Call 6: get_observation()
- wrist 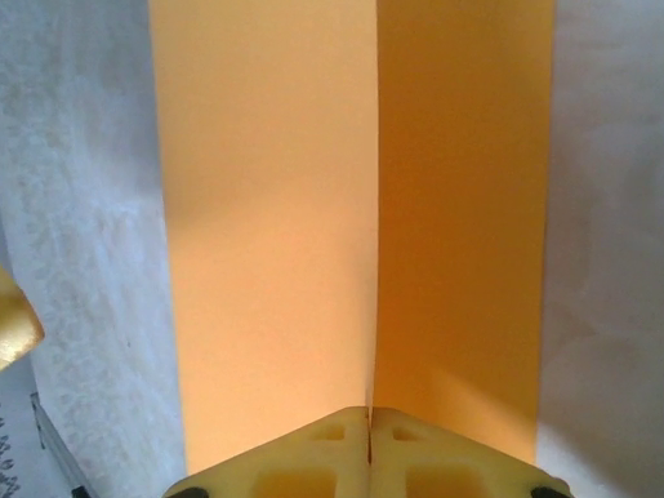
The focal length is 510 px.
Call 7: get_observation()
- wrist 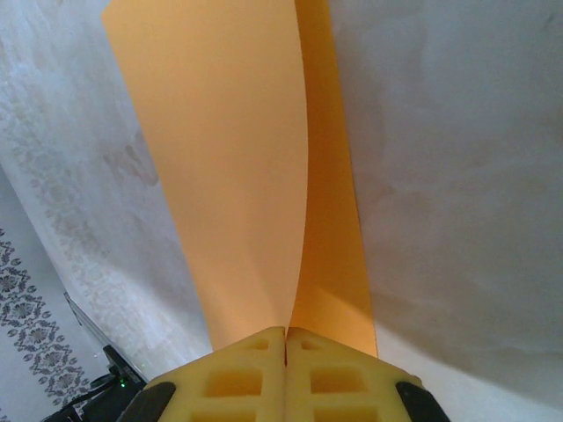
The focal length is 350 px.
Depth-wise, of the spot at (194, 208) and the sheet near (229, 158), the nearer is the sheet near (229, 158).
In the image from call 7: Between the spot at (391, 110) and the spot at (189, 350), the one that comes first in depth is the spot at (391, 110).
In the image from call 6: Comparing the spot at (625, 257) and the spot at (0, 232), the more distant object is the spot at (0, 232).
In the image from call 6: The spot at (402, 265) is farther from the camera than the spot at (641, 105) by 0.035 m.
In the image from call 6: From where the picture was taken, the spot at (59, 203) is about 0.347 m away.
